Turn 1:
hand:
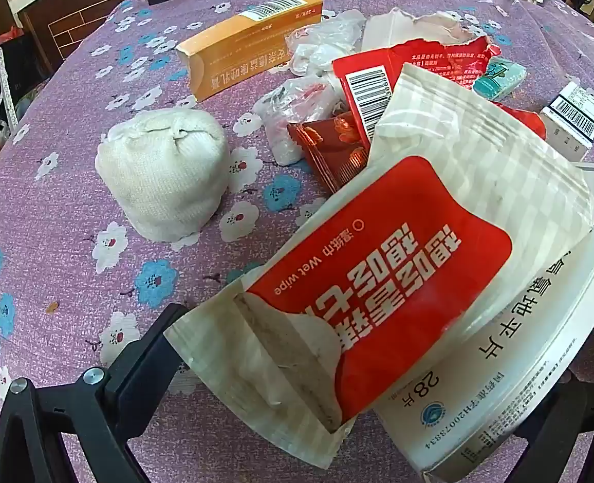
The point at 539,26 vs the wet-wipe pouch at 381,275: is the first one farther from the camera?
Yes
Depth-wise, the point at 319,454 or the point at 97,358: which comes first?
The point at 319,454
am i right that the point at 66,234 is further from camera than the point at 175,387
Yes
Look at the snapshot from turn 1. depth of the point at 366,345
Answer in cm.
Approximately 7.4 cm
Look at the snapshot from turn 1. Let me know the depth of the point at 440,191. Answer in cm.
Approximately 8.0 cm
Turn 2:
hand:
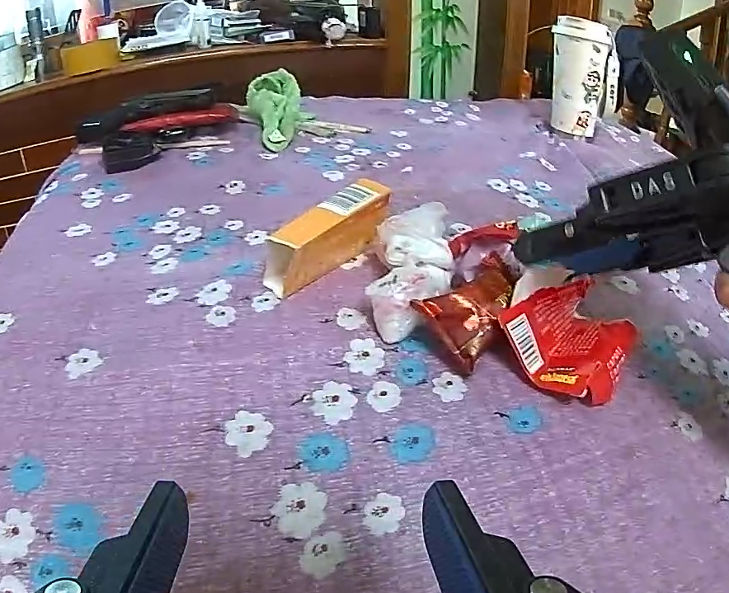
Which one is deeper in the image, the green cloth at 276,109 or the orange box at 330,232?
The green cloth
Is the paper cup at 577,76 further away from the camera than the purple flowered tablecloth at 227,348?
Yes
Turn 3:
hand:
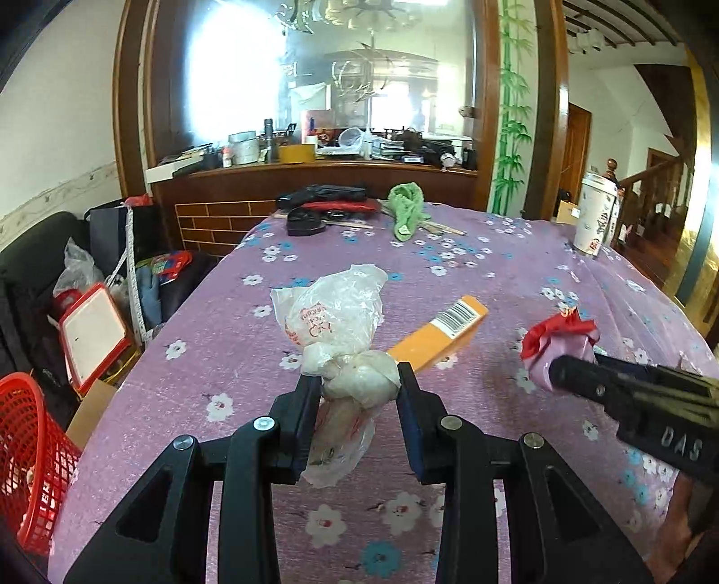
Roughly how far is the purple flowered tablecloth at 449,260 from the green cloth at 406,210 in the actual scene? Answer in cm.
Approximately 13.8 cm
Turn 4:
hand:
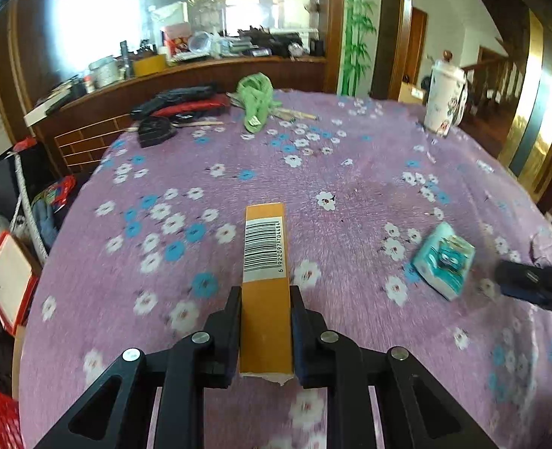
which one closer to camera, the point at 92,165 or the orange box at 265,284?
The orange box at 265,284
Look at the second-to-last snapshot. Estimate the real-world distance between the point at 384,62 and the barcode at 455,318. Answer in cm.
Approximately 92.6 cm
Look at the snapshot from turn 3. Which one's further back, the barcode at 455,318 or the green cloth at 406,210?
The green cloth
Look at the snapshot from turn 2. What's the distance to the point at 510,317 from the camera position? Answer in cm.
Approximately 26.3 cm
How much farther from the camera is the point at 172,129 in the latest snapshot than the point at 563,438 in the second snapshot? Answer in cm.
11.0 cm
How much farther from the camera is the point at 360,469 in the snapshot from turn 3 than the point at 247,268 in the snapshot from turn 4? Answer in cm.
3.4 cm
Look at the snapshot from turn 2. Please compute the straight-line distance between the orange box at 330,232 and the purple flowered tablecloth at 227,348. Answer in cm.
Approximately 9.4 cm
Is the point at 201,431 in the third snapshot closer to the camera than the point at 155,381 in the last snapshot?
No
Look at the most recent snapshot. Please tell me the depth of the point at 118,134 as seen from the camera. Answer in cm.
Approximately 61.7 cm
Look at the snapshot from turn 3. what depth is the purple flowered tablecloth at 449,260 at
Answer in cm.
Approximately 39.4 cm
